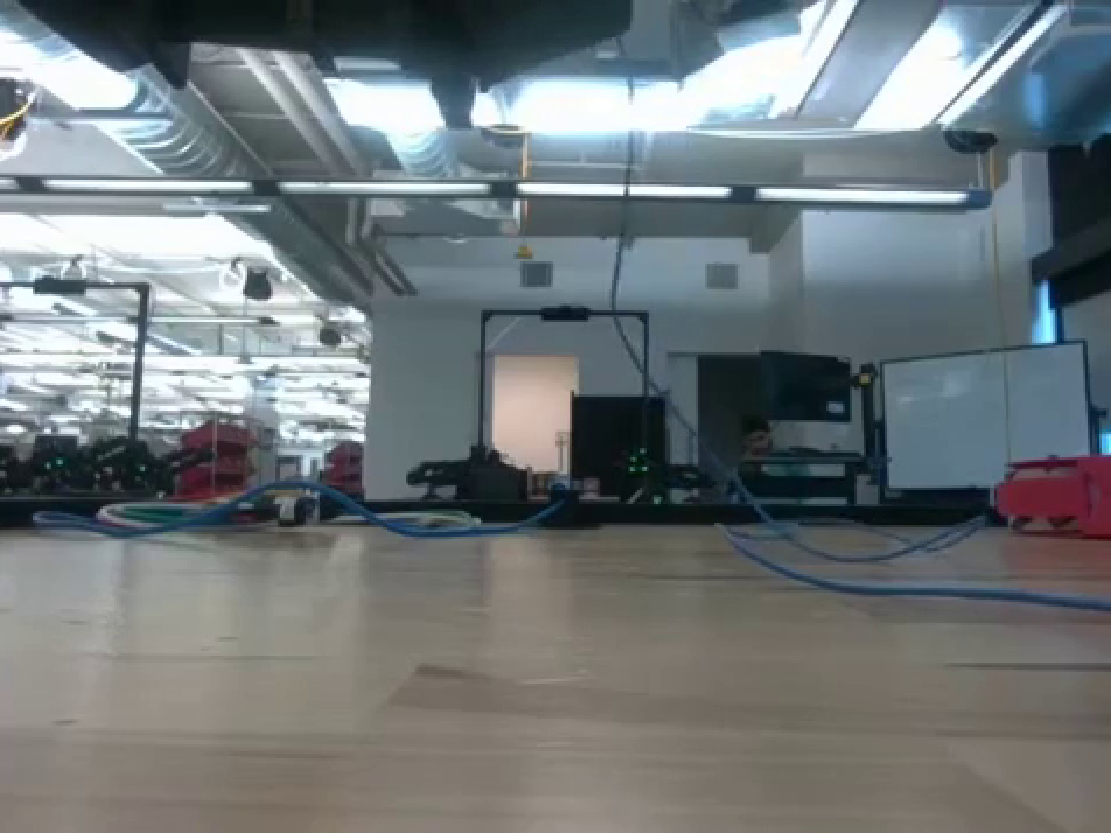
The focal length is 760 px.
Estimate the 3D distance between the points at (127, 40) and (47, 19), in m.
0.031
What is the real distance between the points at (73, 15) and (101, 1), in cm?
1.4
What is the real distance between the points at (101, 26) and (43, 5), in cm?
2.2
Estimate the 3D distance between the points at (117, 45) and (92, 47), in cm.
1.2
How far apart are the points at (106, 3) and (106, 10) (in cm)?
0.4
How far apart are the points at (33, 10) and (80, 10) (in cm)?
1.9
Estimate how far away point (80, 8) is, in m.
0.332
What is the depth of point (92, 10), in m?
0.336
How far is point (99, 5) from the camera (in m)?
0.336
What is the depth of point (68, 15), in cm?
33.3
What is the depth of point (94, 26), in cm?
34.4
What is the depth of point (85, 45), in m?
0.355
